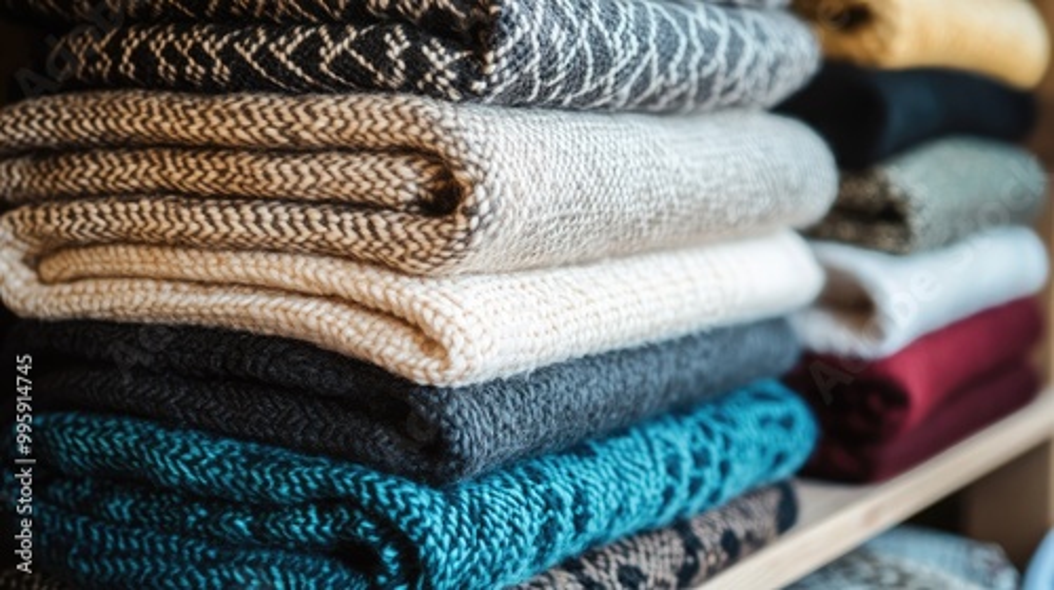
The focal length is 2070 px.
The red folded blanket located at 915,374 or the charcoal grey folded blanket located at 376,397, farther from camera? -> The farther one is the red folded blanket.
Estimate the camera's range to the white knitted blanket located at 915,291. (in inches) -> 59.9 in from the camera.
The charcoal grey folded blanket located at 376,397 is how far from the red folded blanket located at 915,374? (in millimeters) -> Looks like 523 mm.
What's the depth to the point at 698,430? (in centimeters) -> 132.6 cm from the camera.
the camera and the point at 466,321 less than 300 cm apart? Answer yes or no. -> Yes.
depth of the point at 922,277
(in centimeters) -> Around 153.4 cm.
